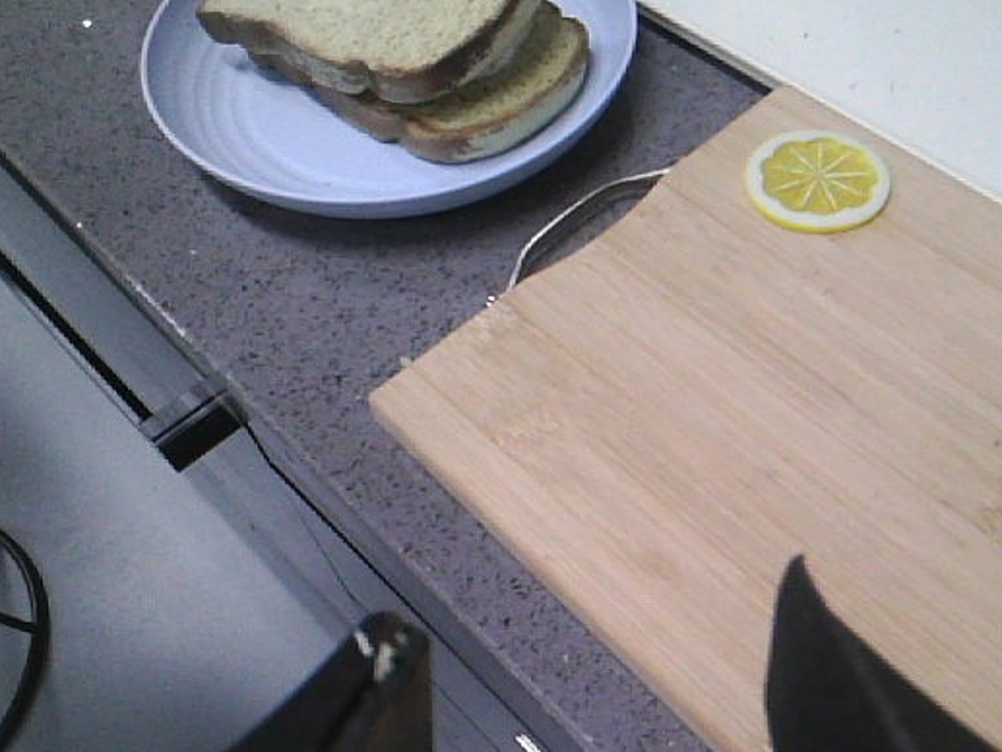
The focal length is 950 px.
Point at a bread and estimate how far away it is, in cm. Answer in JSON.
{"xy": [406, 37], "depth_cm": 39.8}
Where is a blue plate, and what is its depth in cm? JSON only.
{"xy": [245, 125], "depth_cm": 44.6}
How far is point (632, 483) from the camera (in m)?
0.324
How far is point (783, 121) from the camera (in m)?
0.416
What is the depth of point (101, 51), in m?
0.487
